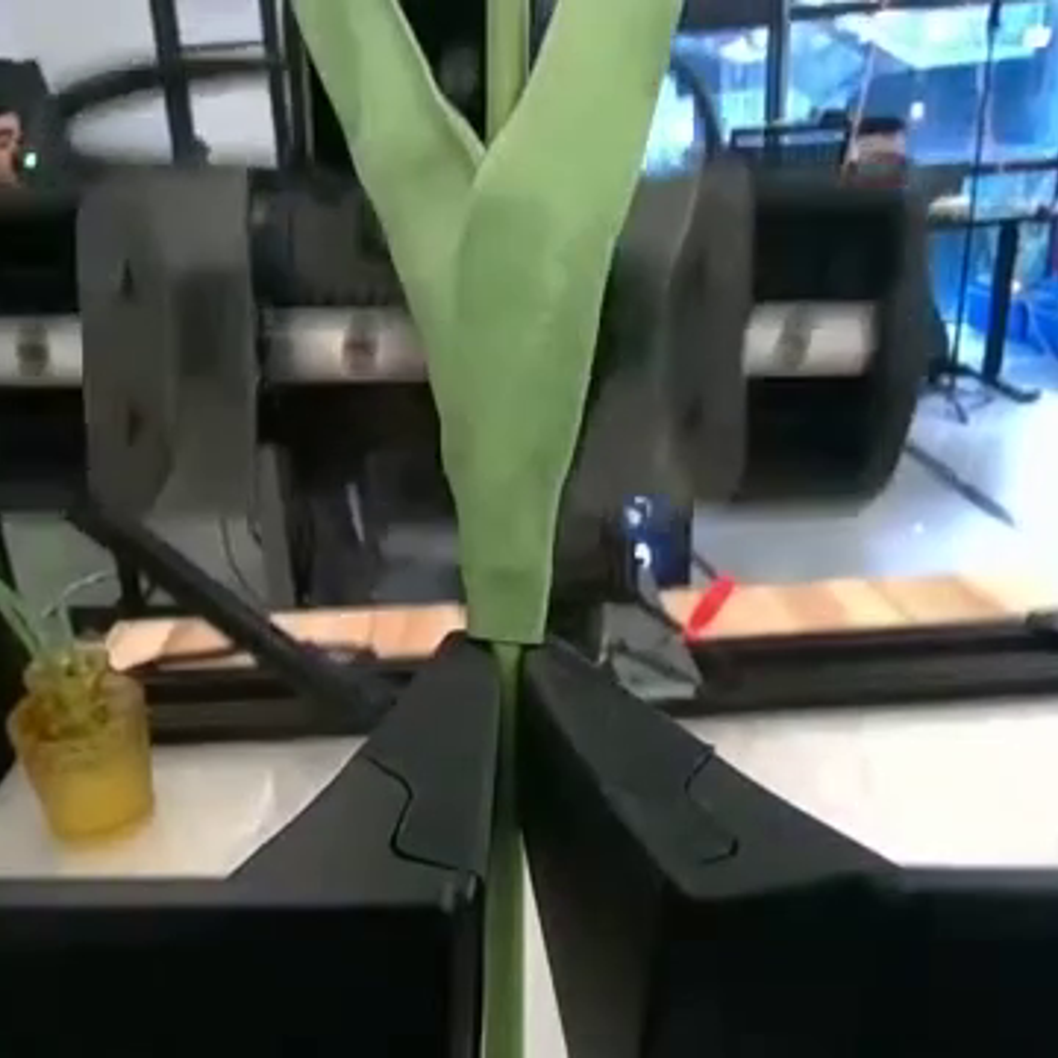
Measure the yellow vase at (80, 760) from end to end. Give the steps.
Physical size ≈ 10.0 cm
Edge pixels: (71, 662), (87, 837)
Size in the image = √((87 − 71)² + (837 − 662)²) = 176 px
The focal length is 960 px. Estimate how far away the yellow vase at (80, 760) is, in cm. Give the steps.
Distance from the camera = focal length × physical size ÷ size in the image = 960 × 10.0 ÷ 176 = 54.5 cm
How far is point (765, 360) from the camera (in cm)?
16.0
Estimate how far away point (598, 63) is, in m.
0.10
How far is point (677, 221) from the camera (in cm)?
14.1
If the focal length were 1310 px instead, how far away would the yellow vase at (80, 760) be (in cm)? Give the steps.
Distance from the camera = focal length × physical size ÷ size in the image = 1310 × 10.0 ÷ 176 = 74.4 cm
